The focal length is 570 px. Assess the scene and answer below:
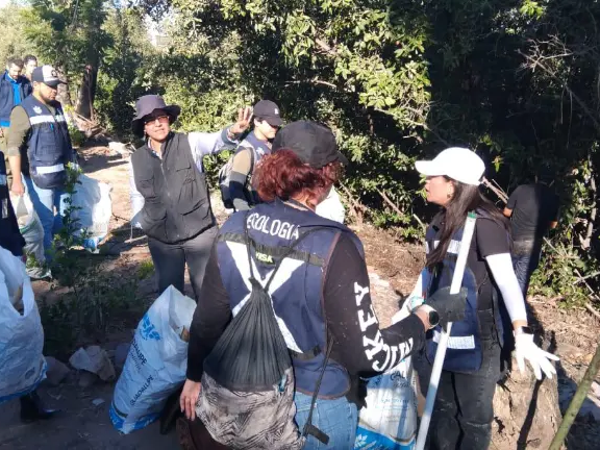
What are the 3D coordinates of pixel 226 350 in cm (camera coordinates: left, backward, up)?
(23, -180, -40)

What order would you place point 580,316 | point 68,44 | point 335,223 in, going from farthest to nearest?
1. point 68,44
2. point 580,316
3. point 335,223

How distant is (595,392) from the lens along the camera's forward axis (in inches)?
183

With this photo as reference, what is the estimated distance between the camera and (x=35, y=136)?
5371mm

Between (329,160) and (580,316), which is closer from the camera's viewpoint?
(329,160)

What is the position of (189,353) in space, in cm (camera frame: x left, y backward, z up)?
(41, -210, -47)

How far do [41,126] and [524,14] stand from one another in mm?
4661

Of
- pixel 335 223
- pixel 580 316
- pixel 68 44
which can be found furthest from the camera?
pixel 68 44

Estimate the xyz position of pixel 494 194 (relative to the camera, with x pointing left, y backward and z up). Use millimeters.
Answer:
(-2186, -6531, 346)

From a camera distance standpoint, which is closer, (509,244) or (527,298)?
(509,244)

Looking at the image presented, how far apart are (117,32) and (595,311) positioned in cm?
1528

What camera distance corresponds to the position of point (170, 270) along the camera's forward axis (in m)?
3.77

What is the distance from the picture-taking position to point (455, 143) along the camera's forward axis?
594 cm

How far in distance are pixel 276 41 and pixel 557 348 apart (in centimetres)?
483

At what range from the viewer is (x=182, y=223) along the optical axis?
3643 mm

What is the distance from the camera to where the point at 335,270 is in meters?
1.71

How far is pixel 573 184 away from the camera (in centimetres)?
575

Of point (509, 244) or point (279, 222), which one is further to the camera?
point (509, 244)

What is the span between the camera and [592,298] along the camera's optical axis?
231 inches

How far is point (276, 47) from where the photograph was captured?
7490 millimetres

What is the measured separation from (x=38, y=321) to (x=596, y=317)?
5.14 metres

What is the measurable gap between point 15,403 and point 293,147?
2.81 meters

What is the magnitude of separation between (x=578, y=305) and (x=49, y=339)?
4931 millimetres
